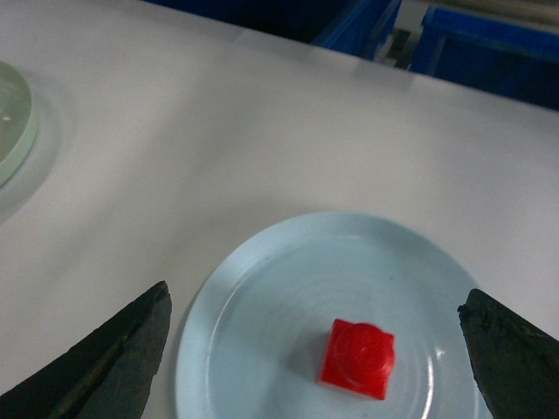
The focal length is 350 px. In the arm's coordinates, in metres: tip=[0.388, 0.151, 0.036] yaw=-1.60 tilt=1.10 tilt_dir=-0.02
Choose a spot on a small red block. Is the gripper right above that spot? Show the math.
Small red block: at (357, 358)
Where the gripper would land: (302, 365)
Gap right in the image ~ 0.023 m
Gap up in the image ~ -0.005 m (as if seen from straight overhead; perspective puts the point's pixel above the landing spot)
Image right, in the arm's axes = (cos(yaw), sin(yaw)) = (cos(-1.60), sin(-1.60)) = (-0.029, -1.000)
Image up, in the arm's axes = (-sin(yaw), cos(yaw)) = (1.000, -0.029)
Move = gap right * image right + gap up * image up = 0.023 * (-0.029, -1.000) + (-0.005) * (1.000, -0.029) = (-0.006, -0.023) m
Target = tip + move = (0.388, 0.151) + (-0.006, -0.023) = (0.382, 0.128) m
Length of the move = sqrt((-0.006)**2 + (-0.023)**2) = 0.024 m
Lined up (within 0.02 m)? 0.024 >= 0.02, so no
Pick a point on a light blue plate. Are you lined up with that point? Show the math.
Light blue plate: at (288, 298)
Where the gripper would land: (302, 365)
Gap right in the image ~ -0.008 m
Gap up in the image ~ 0.039 m
Image right, in the arm's axes = (cos(yaw), sin(yaw)) = (cos(-1.60), sin(-1.60)) = (-0.029, -1.000)
Image up, in the arm's axes = (-sin(yaw), cos(yaw)) = (1.000, -0.029)
Move = gap right * image right + gap up * image up = -0.008 * (-0.029, -1.000) + 0.039 * (1.000, -0.029) = (0.039, 0.007) m
Target = tip + move = (0.388, 0.151) + (0.039, 0.007) = (0.427, 0.158) m
Length of the move = sqrt(0.039**2 + 0.007**2) = 0.040 m
Lined up (within 0.02 m)? 0.040 >= 0.02, so no
